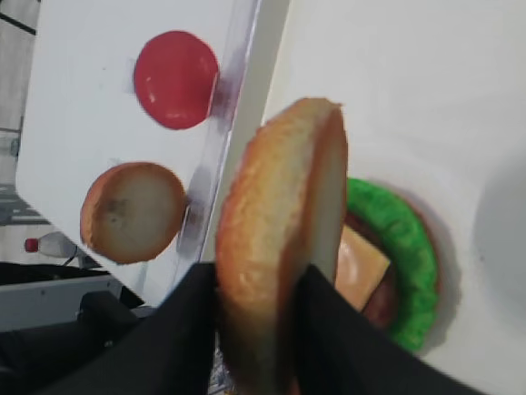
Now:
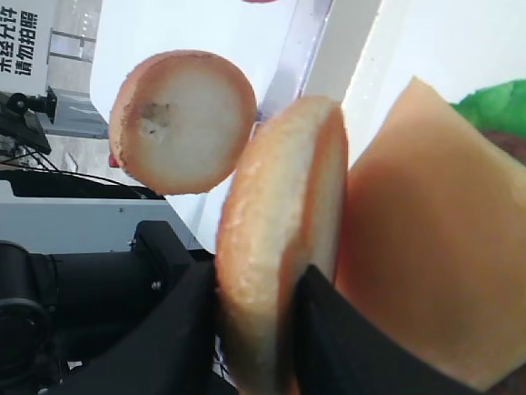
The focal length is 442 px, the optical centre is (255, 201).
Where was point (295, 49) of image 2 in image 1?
[210, 157]
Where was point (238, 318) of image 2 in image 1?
moved
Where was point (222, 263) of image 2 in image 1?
moved
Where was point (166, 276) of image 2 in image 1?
[117, 334]
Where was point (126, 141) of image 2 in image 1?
[95, 228]
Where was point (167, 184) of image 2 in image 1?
[124, 256]
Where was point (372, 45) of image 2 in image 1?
hidden
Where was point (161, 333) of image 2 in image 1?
on the gripper
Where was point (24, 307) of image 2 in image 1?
[0, 375]
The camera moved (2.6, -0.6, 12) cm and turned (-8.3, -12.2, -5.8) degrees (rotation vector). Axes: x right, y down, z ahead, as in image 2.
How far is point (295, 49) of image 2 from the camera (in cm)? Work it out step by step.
Same point in image 1: (210, 157)
Lens distortion: small
Without the rotation = (210, 157) rotated by (8.3, 12.2, 5.8) degrees = (313, 91)
Parallax in y = 91 − 49 = 42 px
Pixels from centre = 91 − 201 = -110 px
Depth = (focal length × move down − pixels from centre × move ahead) / parallax = (442 × (-0.6) − (-110) × 12) / 42 = (-265.2 − (-1320)) / 42 = 1054.8 / 42 = 25.1 cm
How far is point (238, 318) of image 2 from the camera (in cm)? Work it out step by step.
Same point in image 1: it moved, so can't triangulate
Depth by eye ≈ 9.8 cm
